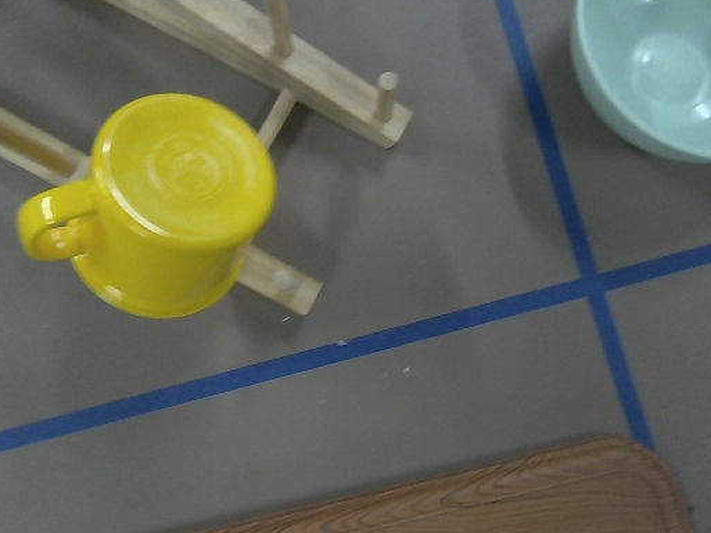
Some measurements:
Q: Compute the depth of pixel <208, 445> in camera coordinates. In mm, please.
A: 328 millimetres
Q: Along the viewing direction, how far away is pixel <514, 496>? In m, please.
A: 0.314 metres
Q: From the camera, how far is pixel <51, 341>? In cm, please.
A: 33.2 centimetres
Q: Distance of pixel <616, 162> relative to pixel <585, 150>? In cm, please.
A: 1.8 centimetres
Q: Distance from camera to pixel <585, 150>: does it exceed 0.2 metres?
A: Yes
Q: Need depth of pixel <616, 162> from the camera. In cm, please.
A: 34.5 centimetres
